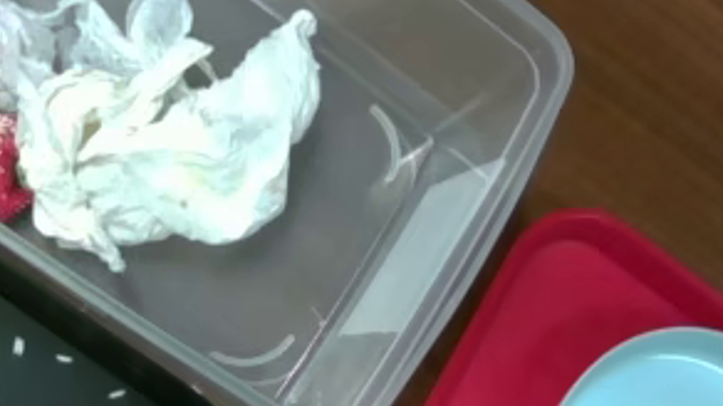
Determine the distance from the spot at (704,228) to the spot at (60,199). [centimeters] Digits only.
33.7
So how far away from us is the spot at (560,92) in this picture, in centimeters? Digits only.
31.5
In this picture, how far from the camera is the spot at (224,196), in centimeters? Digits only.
33.6
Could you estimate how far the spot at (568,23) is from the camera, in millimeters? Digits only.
459
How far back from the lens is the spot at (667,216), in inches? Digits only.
17.7
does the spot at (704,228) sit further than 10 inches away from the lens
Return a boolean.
true
